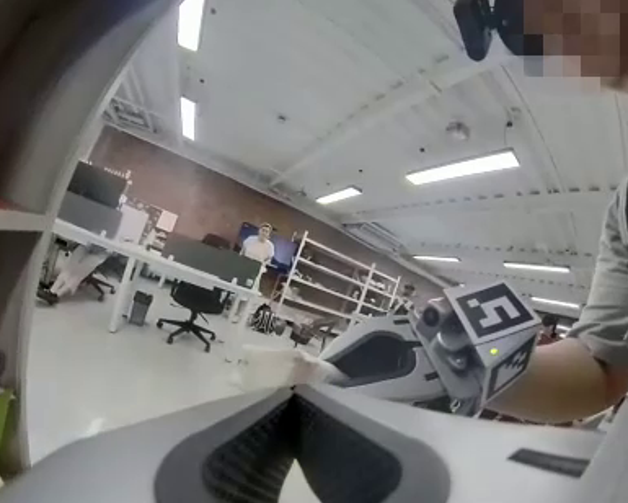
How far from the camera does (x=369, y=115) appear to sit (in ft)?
8.71

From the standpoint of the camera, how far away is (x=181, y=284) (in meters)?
2.11

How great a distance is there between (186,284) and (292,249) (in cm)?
313.1

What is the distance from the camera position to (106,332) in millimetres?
1511

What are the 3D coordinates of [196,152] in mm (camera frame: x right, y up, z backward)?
(-2425, 2145, -4690)

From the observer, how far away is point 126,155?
398.2cm

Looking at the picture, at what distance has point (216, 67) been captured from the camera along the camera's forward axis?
8.711ft

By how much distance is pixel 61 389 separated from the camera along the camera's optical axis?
0.75 m

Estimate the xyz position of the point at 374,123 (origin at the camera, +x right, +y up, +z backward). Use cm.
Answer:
(71.6, 147.4, -270.5)

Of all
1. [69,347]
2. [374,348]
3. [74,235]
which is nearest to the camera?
[374,348]

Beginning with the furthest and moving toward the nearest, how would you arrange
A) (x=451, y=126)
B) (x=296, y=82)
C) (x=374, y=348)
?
(x=296, y=82)
(x=451, y=126)
(x=374, y=348)

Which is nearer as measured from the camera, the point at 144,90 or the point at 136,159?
the point at 144,90

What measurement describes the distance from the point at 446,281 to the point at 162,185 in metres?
7.13

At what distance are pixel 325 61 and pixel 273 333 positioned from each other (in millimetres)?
3743

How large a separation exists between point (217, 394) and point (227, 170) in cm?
456.7

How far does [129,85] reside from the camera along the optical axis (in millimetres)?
3030

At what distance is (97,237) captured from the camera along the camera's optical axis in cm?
147.4

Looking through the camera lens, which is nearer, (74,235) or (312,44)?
(74,235)

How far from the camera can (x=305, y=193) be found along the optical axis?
5.54 m

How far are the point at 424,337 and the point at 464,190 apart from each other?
4.07m

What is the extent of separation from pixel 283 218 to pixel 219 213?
1395 millimetres

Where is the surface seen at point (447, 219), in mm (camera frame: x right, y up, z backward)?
(2570, 628, -4550)

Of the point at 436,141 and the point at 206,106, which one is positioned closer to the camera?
the point at 436,141
